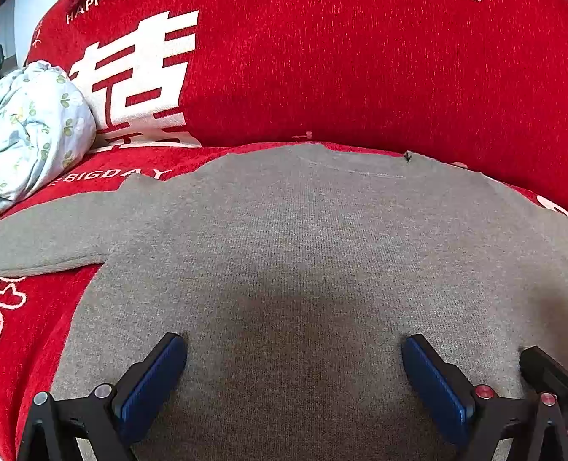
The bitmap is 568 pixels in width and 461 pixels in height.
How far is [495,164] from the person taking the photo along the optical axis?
0.299m

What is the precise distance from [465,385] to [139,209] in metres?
0.264

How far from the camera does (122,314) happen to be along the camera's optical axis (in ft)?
0.386

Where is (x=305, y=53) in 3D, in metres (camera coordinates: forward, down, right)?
(0.287, -0.236, 0.025)

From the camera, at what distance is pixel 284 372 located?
96mm

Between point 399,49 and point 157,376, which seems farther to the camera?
point 399,49

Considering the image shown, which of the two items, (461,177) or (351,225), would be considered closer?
(351,225)

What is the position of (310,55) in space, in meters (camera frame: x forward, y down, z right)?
(0.286, -0.232, 0.031)

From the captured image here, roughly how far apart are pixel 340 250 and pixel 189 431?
125 millimetres

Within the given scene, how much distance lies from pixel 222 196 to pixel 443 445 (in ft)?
0.729

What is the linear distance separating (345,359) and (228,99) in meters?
0.363

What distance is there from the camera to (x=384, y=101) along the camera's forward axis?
295 millimetres

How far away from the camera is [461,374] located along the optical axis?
6.5cm

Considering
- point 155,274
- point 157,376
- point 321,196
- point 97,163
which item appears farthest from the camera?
point 97,163

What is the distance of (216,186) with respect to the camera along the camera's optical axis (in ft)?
0.766

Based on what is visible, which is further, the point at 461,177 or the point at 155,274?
the point at 461,177

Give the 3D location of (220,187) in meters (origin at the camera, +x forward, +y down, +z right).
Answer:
(0.230, -0.039, -0.057)

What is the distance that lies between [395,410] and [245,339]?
0.237ft

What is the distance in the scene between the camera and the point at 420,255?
0.148 meters

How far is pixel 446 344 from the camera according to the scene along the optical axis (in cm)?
9.7

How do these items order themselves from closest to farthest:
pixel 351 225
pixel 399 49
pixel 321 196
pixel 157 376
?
pixel 157 376 → pixel 351 225 → pixel 321 196 → pixel 399 49

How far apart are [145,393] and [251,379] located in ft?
0.146

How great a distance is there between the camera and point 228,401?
8.5 centimetres
